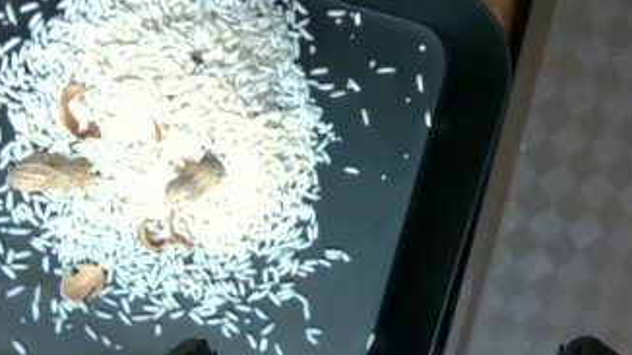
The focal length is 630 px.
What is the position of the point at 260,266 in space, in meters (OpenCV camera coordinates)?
(-0.020, 0.033, 0.240)

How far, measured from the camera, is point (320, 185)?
0.235 metres

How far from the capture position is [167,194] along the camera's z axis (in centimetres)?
22.3

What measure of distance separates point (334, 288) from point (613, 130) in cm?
12.6

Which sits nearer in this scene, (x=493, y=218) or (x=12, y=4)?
(x=12, y=4)

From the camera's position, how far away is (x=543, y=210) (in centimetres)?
24.3

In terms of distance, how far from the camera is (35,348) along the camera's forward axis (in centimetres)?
24.2

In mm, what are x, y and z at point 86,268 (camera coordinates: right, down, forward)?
(-81, 32, 235)

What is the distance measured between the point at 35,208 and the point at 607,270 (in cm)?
22.0

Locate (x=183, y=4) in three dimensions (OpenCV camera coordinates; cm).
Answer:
(-4.4, -5.8, 21.5)

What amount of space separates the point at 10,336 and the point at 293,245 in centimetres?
10.5

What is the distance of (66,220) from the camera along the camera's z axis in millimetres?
231

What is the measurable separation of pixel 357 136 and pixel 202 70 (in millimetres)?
59

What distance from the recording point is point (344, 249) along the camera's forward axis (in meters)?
0.242

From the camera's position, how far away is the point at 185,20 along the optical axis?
0.216 metres

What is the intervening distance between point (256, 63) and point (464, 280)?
0.369ft

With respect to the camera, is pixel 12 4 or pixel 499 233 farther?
pixel 499 233

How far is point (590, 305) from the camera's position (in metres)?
0.254

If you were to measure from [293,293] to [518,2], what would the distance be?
0.139 meters

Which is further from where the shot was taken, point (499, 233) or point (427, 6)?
point (499, 233)

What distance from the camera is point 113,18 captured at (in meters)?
0.215
